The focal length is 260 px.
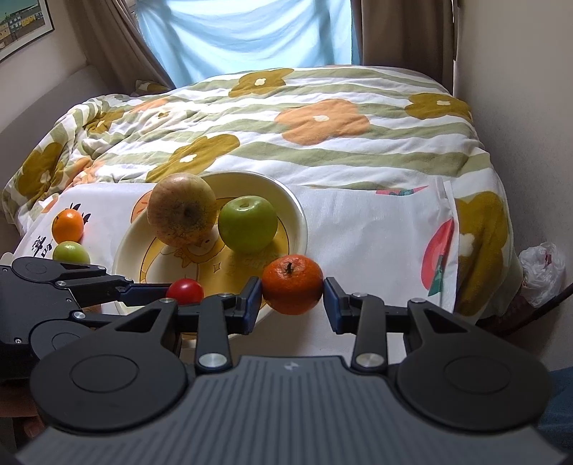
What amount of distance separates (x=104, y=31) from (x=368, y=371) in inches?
81.10

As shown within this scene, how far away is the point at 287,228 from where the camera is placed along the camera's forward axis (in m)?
0.25

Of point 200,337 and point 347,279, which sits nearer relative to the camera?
point 200,337

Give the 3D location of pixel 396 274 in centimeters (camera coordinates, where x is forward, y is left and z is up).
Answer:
(21.5, -9.3, -4.7)

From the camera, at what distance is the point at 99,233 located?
32.2 centimetres

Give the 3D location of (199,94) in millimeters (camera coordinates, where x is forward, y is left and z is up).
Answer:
(1109, 422, 586)

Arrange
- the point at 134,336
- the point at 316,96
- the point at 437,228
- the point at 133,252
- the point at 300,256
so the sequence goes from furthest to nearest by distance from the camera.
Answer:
the point at 316,96, the point at 133,252, the point at 437,228, the point at 300,256, the point at 134,336

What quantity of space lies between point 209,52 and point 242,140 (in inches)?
41.73

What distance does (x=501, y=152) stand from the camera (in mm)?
681

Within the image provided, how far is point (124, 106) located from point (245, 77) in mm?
735

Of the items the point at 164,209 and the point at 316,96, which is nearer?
the point at 164,209

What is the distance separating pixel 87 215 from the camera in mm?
361

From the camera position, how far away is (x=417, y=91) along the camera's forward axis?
83.0 centimetres

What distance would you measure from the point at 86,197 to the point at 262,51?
1327 millimetres

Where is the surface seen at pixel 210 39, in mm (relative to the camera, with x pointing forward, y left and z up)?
(1283, 474, 1083)

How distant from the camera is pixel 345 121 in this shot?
740 millimetres

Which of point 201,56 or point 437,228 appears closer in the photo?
point 437,228

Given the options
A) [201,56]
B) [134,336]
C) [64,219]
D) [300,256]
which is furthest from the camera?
[201,56]

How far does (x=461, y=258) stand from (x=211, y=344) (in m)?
0.46

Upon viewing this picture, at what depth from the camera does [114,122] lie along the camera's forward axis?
1.07 m

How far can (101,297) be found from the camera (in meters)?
0.15

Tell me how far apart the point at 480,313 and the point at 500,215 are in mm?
197

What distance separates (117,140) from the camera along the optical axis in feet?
3.29
